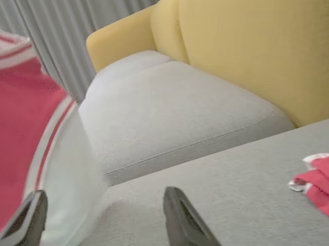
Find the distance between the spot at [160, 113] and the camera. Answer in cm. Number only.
72.5

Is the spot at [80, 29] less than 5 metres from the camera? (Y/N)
Y.

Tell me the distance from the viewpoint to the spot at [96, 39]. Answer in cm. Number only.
273.1

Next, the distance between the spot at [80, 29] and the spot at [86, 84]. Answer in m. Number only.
0.621

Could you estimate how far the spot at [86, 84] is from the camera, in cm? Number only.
359.3

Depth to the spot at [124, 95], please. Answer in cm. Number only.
106.9

